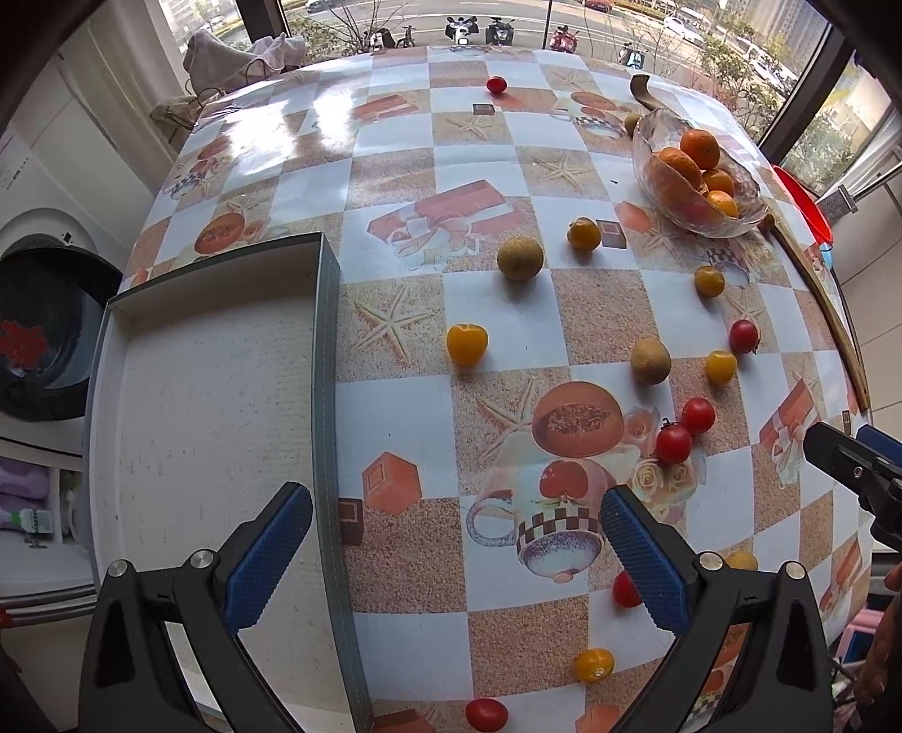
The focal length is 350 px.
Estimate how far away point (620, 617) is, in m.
0.148
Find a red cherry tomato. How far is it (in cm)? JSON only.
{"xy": [697, 416], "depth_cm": 16.1}
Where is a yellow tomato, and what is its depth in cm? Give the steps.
Location: (468, 339)
Endpoints: (467, 323), (467, 366)
Span in the image = 366 - 323 = 43 px
True span ≈ 2.2 cm
Depth = focal length × true span / span in the image = 350 × 2.2 / 43 = 17.9 cm
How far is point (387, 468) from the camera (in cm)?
17.3
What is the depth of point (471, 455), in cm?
17.4
